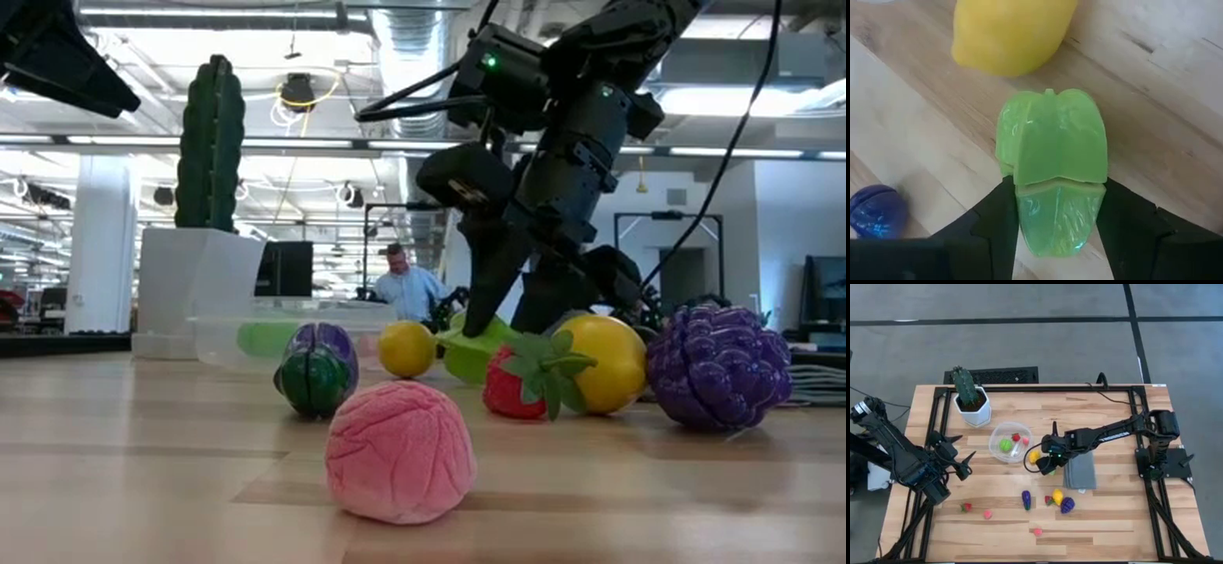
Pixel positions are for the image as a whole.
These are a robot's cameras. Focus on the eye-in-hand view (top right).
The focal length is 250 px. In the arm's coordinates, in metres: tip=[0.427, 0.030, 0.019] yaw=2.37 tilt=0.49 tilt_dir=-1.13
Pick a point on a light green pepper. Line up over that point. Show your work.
Light green pepper: at (1053, 156)
Spot straight below the gripper: (1056, 184)
Error right in the picture ≈ 0.005 m
Error up in the picture ≈ 0.018 m
Picture right, in the arm's axes = (cos(yaw), sin(yaw)) = (cos(2.37), sin(2.37)) = (-0.717, 0.697)
Picture up, in the arm's axes = (-sin(yaw), cos(yaw)) = (-0.697, -0.717)
Move = error right · picture right + error up · picture up = 0.005 · (-0.717, 0.697) + 0.018 · (-0.697, -0.717) = (-0.016, -0.009) m
Goal = tip + move = (0.427, 0.030) + (-0.016, -0.009) = (0.411, 0.021) m
Distance to move = √((-0.016)² + (-0.009)²) = 0.018 m
Already lined up (within 0.02 m)? 0.018 < 0.02, so yes
